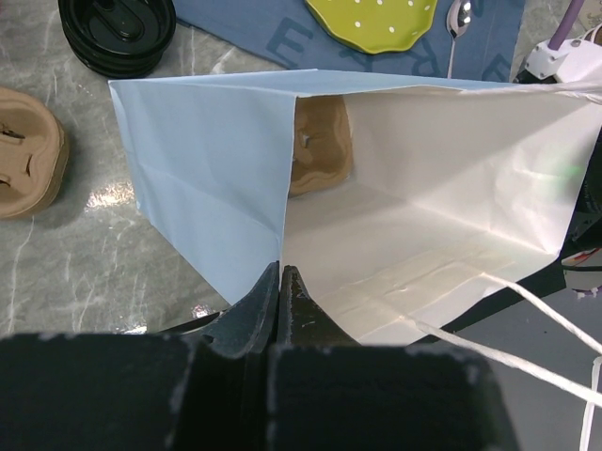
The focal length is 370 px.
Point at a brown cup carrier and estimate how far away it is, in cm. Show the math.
Location: (34, 146)
Opposite edges: (34, 99), (34, 213)
Size in the image = 213 - 99 = 114 px
Actual size: about 9.6 cm
Distance from the camera = focal length * actual size / size in the image = 370 * 9.6 / 114 = 31.2 cm
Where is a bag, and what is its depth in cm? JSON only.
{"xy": [458, 193], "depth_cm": 29.8}
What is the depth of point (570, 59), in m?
0.260
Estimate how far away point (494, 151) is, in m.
0.268
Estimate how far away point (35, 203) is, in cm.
30.2
